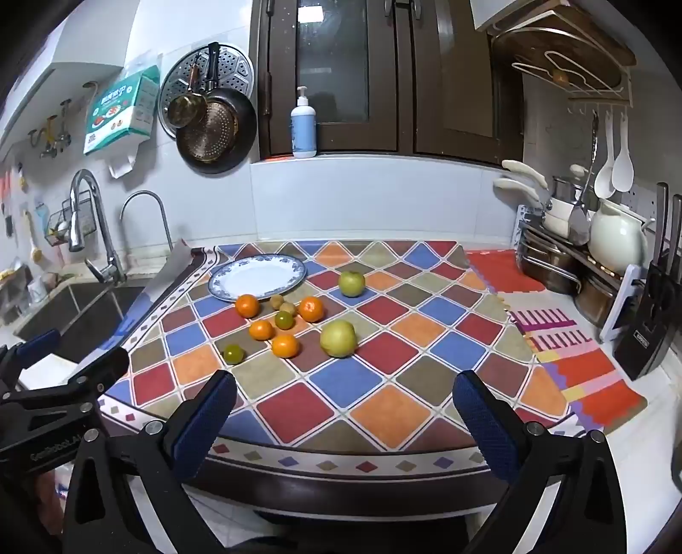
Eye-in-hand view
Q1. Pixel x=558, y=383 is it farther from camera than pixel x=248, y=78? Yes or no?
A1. No.

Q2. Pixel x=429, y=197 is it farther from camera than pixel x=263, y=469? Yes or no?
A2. Yes.

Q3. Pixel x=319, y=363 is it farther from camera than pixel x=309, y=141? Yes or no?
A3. No.

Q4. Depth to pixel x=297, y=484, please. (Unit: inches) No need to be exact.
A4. 8 inches.

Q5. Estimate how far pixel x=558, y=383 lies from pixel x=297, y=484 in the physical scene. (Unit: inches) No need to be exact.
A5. 15 inches.

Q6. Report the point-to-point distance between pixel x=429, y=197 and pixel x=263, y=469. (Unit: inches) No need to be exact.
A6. 25 inches.

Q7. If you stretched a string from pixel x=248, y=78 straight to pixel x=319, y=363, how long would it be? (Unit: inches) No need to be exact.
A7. 25 inches.

